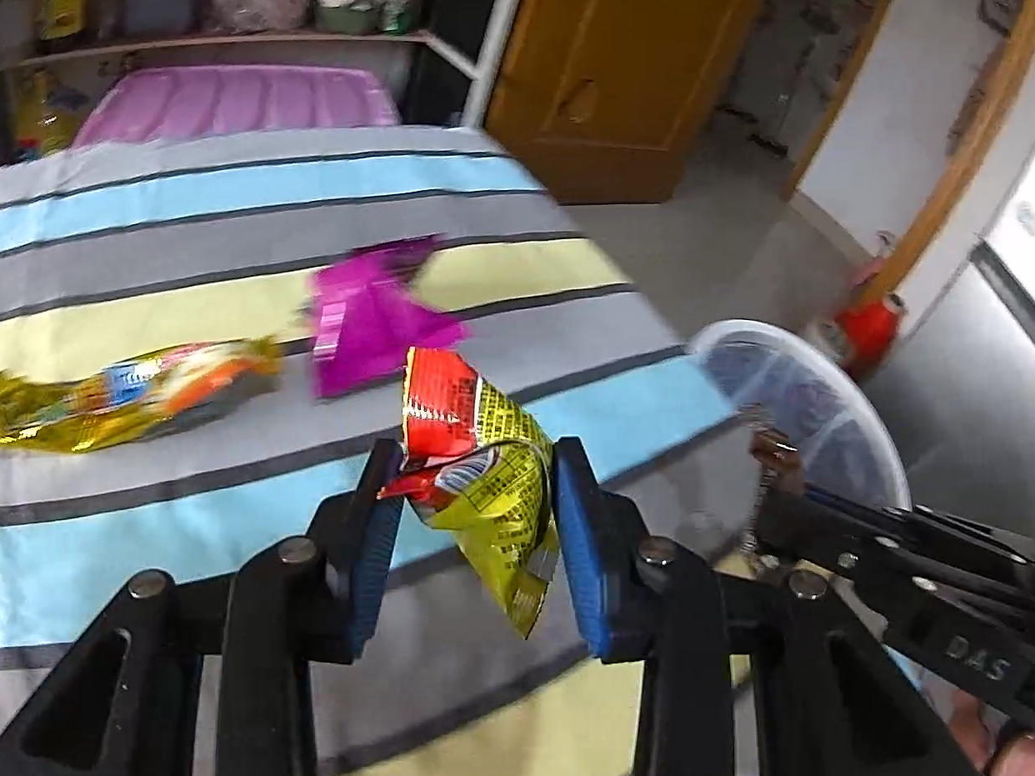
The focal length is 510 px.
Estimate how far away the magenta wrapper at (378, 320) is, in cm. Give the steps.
Actual size: about 5.4 cm
Opposite edges: (359, 248), (394, 378)
Apparent size = sqrt((394 - 359)^2 + (378 - 248)^2) = 135 px
Depth = focal length * actual size / apparent size = 510 * 5.4 / 135 = 20.4 cm
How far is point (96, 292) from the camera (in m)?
0.191
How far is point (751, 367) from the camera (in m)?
0.403
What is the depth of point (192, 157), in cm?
28.2
